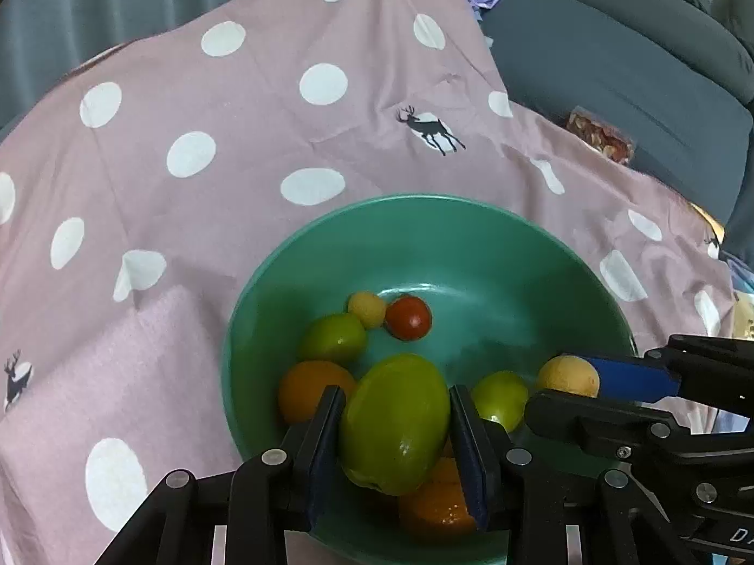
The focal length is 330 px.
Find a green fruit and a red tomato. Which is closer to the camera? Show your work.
Green fruit: pixel (395, 417), depth ~ 9.4 cm
Red tomato: pixel (407, 315), depth ~ 21.8 cm
Comparison: 9.4 < 21.8
Answer: green fruit
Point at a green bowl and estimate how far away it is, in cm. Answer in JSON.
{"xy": [513, 300], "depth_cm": 23.3}
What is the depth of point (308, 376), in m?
0.171
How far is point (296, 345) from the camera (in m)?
0.201
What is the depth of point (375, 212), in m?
0.204
